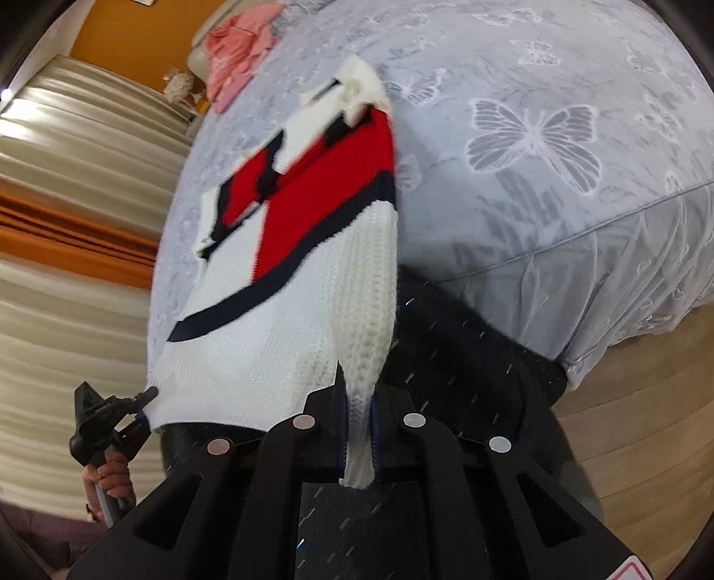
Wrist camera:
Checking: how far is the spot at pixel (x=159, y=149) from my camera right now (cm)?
Around 148 cm.

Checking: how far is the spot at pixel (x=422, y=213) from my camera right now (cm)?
Around 23 cm.

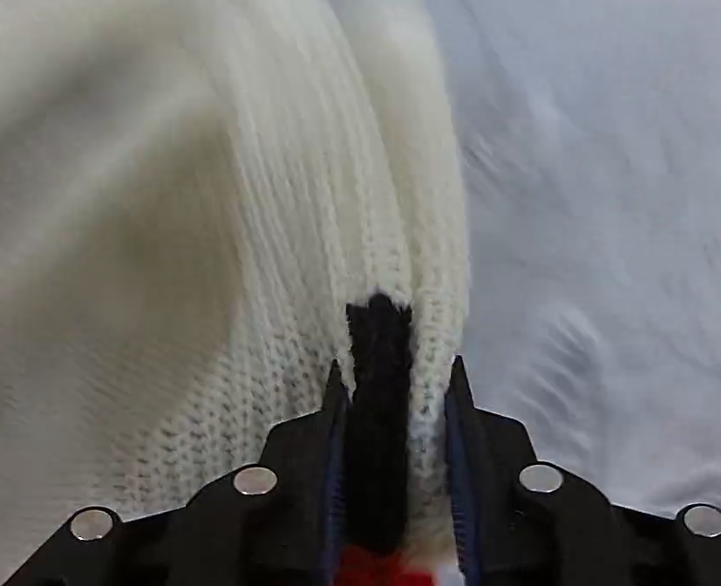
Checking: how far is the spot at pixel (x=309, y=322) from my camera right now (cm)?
Around 14 cm.

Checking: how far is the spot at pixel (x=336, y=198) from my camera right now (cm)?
Around 15 cm.

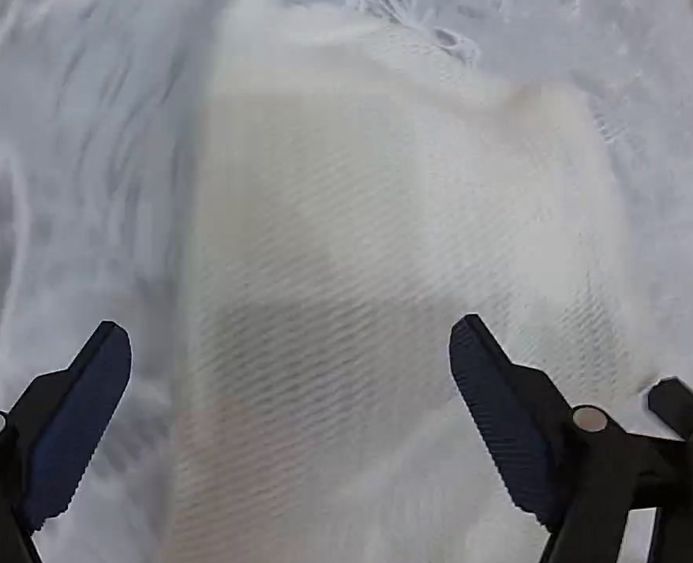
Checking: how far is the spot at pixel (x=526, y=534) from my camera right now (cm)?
Around 21 cm.

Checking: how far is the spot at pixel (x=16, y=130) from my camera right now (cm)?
Around 16 cm.

